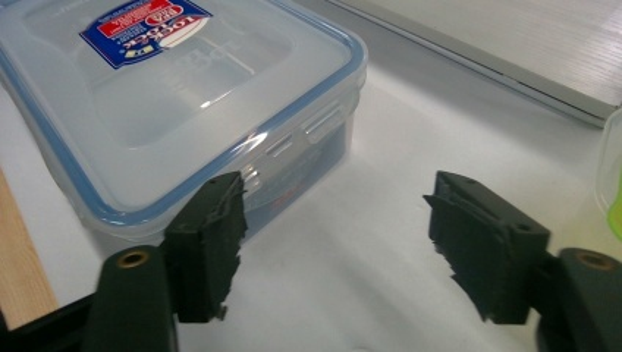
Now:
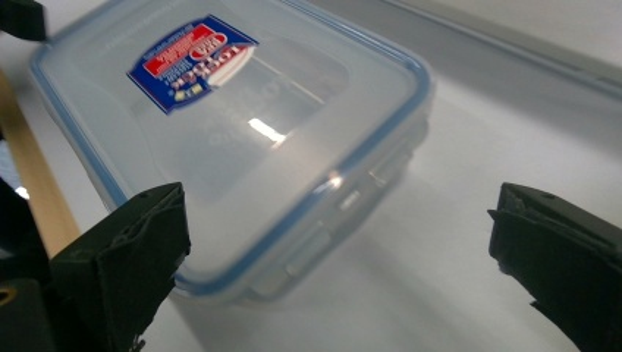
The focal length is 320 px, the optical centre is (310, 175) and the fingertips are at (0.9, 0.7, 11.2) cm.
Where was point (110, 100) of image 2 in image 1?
[59, 55]
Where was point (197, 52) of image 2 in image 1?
[152, 19]
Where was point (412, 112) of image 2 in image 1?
[345, 77]
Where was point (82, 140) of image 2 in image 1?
[23, 87]
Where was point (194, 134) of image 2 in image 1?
[138, 87]
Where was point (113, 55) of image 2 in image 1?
[67, 17]
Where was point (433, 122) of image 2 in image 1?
[367, 98]
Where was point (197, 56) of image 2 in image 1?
[152, 22]
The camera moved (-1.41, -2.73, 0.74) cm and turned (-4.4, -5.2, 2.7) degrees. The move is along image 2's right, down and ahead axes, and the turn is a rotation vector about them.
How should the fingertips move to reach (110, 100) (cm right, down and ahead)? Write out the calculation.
Same point in image 1: (59, 55)
Lens distortion: small
With the camera's turn undone = (59, 55) rotated by (4.4, 5.2, -2.7) degrees = (91, 46)
Shift in y = 46 - 100 = -54 px
Pixels from centre = 46 - 175 = -129 px
Depth = (focal length × move down - pixels from centre × move ahead) / shift = (320 × (-2.73) - (-129) × 0.74) / (-54) = (-873.6 - (-95.46)) / (-54) = -778.14 / (-54) = 14.4 cm
Right of the camera = (x - centre x) × depth / focal length = (110 - 310) × 14.4 / 320 = -9.0 cm
Down from the camera = (y - centre y) × depth / focal length = (100 - 175) × 14.4 / 320 = -3.4 cm
From the fingertips = (right, down, depth) - fingertips = (-9.0, -3.4, 14.4) - (0.9, 0.7, 11.2) = (-9.9, -4.1, 3.2) cm
Would the fingertips close on that exact spot? no
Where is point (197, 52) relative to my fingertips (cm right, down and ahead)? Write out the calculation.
Same point in image 1: (152, 19)
Lens distortion: small
With the camera's turn undone = (152, 19) rotated by (4.4, 5.2, -2.7) degrees = (174, 2)
Shift in y = 2 - 52 = -50 px
Pixels from centre = 2 - 175 = -173 px
Depth = (focal length × move down - pixels from centre × move ahead) / shift = (320 × (-2.73) - (-173) × 0.74) / (-50) = (-873.6 - (-128.02)) / (-50) = -745.58 / (-50) = 14.9 cm
Right of the camera = (x - centre x) × depth / focal length = (197 - 310) × 14.9 / 320 = -5.3 cm
Down from the camera = (y - centre y) × depth / focal length = (52 - 175) × 14.9 / 320 = -5.7 cm
From the fingertips = (right, down, depth) - fingertips = (-5.3, -5.7, 14.9) - (0.9, 0.7, 11.2) = (-6.2, -6.4, 3.7) cm
Would the fingertips close on that exact spot? no
